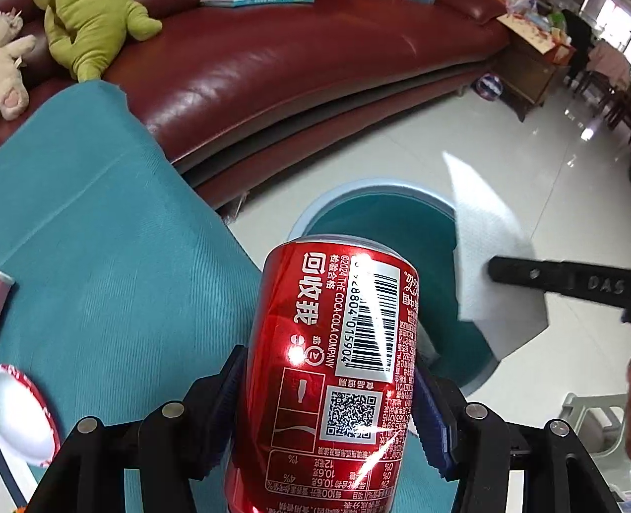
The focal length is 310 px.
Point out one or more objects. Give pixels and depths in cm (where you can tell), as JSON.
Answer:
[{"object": "round teal trash bin", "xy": [322, 207], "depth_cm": 29.0}, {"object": "dark red sofa", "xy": [307, 53], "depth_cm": 50.3}, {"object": "pale stool", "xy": [595, 420]}, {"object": "towel", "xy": [485, 232], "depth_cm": 18.4}, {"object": "foil-lined lid", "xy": [19, 416]}, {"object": "teal cloth", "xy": [98, 232], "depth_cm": 17.8}]

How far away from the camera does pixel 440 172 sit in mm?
974

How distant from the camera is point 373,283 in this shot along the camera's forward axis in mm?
85

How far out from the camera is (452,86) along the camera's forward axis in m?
1.03

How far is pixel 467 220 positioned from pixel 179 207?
0.637ft

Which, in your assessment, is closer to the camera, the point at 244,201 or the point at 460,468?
the point at 460,468

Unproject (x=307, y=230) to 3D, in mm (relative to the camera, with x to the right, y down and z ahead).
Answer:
(-7, -24, 280)

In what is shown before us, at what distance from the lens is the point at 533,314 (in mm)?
162

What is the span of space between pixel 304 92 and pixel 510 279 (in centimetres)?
50.8

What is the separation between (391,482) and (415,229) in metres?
0.31

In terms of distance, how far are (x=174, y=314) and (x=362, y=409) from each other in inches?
4.99

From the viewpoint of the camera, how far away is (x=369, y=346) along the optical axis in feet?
0.26

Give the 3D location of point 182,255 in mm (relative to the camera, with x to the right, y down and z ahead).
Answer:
(-80, -1, 172)

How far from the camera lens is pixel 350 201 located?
0.32 m

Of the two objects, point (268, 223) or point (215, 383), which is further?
point (268, 223)

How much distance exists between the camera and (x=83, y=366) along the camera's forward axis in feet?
0.45

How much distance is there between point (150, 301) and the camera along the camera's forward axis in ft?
0.53

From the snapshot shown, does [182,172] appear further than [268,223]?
No
